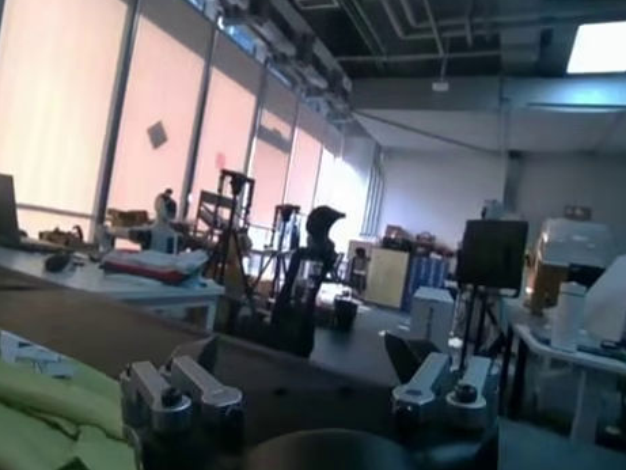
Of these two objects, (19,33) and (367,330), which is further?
(367,330)

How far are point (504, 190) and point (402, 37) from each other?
3.165 meters

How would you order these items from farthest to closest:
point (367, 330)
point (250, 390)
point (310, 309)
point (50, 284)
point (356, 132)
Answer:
point (356, 132), point (367, 330), point (310, 309), point (50, 284), point (250, 390)

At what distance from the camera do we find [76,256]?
5.071ft

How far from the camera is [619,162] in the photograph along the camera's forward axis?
693.9cm

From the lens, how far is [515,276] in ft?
6.980

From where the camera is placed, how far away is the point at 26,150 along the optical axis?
363.6 centimetres

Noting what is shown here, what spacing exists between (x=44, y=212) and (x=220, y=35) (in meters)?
3.168

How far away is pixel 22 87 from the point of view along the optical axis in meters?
3.512

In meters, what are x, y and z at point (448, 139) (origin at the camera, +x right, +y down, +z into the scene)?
(2.177, -1.542, 7.387)

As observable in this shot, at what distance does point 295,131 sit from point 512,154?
3.567 meters

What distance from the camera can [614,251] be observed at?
6.773m

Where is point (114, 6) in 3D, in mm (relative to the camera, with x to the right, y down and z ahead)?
(-1909, -2200, 4166)

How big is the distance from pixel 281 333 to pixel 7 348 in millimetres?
1770

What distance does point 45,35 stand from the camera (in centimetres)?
361.3

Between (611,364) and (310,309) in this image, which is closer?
(611,364)

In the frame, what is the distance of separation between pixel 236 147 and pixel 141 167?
1.764 meters

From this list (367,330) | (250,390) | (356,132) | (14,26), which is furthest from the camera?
(356,132)

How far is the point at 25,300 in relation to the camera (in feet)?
2.622

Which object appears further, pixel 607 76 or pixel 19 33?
pixel 607 76

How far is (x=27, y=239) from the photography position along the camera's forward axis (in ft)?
5.256

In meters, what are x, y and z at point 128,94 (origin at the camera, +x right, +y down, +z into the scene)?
(-1.915, -1.454, 4.503)

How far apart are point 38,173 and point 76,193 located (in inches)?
16.94
